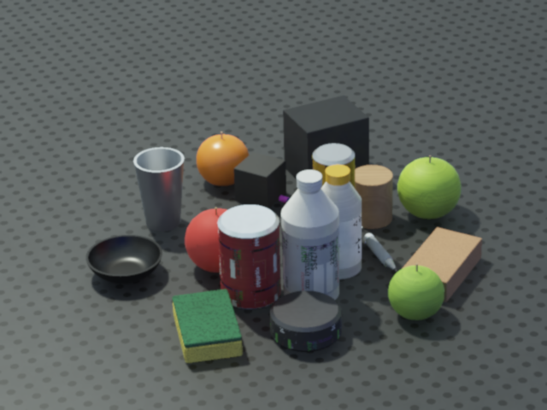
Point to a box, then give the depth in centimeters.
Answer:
(323, 130), 224.9 centimeters

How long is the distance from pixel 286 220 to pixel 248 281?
0.290 ft

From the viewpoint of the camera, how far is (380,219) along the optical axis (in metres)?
2.195

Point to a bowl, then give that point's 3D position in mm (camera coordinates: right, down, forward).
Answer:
(124, 258), at (-190, 68, 2146)

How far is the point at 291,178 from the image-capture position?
2.319 metres

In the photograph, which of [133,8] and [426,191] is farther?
[133,8]

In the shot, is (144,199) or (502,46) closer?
(144,199)

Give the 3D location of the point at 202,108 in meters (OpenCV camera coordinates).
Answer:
(-0.107, -0.145, 2.508)

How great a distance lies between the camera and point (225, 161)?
2.266 metres

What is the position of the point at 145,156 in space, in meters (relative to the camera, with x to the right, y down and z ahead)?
(-0.167, -0.063, 2.203)

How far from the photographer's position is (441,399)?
1886 mm

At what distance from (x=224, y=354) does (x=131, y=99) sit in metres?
0.688

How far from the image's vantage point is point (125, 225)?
2.224m

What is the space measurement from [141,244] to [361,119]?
1.164 ft

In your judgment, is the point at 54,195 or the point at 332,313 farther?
the point at 54,195

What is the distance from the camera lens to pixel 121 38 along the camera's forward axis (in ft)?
8.947

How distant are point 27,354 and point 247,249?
0.942ft

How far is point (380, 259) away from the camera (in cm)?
212.4

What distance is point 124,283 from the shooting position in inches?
82.23
